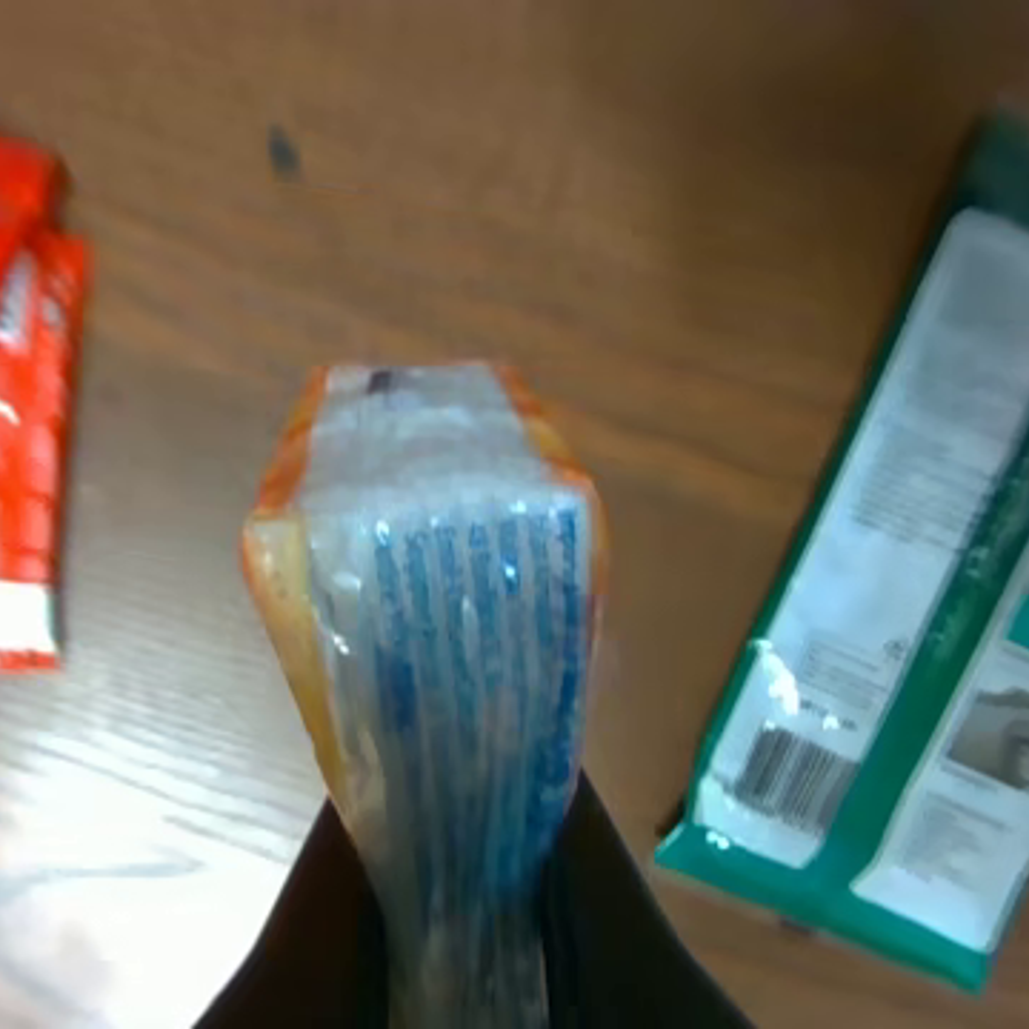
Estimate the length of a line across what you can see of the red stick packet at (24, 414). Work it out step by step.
Actual size ≈ 15.1 cm
Edges: (6, 669), (37, 238)
Apparent size = sqrt((37 - 6)^2 + (669 - 238)^2) = 432 px
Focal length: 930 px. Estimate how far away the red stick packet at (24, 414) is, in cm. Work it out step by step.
Distance = focal length * actual size / apparent size = 930 * 15.1 / 432 = 32.5 cm
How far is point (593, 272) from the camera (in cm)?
33.1
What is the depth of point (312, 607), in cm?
6.7
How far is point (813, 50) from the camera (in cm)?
32.6
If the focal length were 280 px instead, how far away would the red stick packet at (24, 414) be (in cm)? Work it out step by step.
Distance = focal length * actual size / apparent size = 280 * 15.1 / 432 = 9.8 cm
